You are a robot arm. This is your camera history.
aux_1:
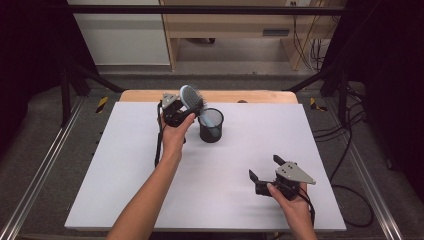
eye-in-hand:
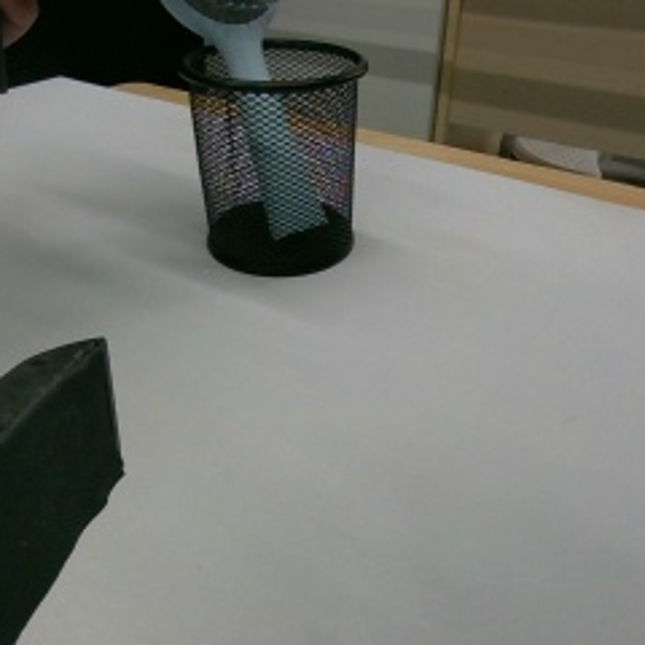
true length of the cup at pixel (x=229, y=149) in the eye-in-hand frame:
12.5 centimeters
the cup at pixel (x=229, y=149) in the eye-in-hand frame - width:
7.6 centimeters
